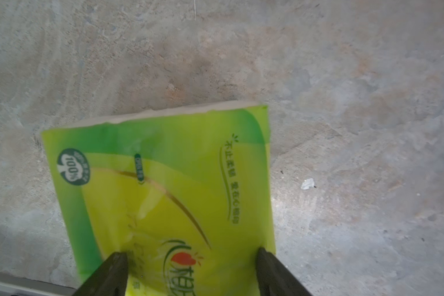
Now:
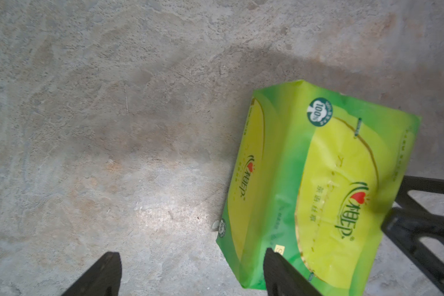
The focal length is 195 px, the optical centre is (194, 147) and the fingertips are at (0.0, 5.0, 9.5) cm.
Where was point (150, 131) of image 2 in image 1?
[224, 43]
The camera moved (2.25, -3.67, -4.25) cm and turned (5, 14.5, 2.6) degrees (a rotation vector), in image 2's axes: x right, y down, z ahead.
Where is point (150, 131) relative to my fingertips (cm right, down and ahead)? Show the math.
Same point in image 1: (224, 43)
Lens distortion: small
Corrected for the turn = (224, 43) rotated by (-5, -14.5, -2.6) degrees = (170, 64)
Shift in y = 64 - 131 = -67 px
Pixels from centre = 64 - 147 = -83 px
Depth = (focal length * move down - pixels from centre * move ahead) / shift = (195 * (-3.67) - (-83) * (-4.25)) / (-67) = (-715.65 - 352.75) / (-67) = -1068.4 / (-67) = 15.9 cm
Right of the camera = (x - centre x) * depth / focal length = (150 - 194) * 15.9 / 195 = -3.6 cm
Down from the camera = (y - centre y) * depth / focal length = (131 - 147) * 15.9 / 195 = -1.3 cm
From the fingertips = (right, down, depth) - fingertips = (-3.6, -1.3, 15.9) - (0.0, 5.0, 9.5) = (-3.6, -6.3, 6.4) cm
Between the fingers? no
